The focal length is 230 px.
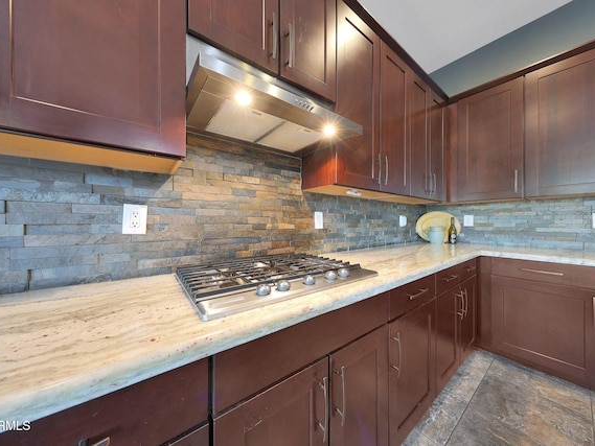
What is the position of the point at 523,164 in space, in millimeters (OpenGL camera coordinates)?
(1792, 467, -1893)

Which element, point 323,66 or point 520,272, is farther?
point 520,272

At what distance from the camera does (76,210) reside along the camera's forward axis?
0.79 m

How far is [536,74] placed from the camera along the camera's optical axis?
1.82 meters

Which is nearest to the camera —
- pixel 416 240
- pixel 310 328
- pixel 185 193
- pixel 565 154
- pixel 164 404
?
pixel 164 404

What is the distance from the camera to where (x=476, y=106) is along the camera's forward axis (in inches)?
83.0

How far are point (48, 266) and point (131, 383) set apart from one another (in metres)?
0.67

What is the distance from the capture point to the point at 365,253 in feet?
5.54

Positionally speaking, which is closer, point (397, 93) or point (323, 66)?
point (323, 66)

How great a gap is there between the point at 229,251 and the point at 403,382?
104 cm

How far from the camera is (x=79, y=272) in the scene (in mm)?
795

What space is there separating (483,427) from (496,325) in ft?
2.83

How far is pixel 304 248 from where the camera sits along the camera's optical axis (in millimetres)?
1488

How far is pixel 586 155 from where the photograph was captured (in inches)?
65.6

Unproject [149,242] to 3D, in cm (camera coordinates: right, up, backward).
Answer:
(-63, -8, -93)

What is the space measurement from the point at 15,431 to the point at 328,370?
2.25 feet

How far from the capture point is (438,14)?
1.85 meters

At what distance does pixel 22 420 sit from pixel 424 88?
252cm

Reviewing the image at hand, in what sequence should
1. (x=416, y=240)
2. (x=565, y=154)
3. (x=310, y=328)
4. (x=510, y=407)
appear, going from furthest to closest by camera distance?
(x=416, y=240)
(x=565, y=154)
(x=510, y=407)
(x=310, y=328)

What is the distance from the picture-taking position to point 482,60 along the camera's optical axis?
2.35 meters

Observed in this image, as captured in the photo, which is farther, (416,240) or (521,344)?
(416,240)

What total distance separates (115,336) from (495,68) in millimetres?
3400

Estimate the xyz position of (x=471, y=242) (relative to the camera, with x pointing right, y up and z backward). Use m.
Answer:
(1.76, -0.20, -2.40)
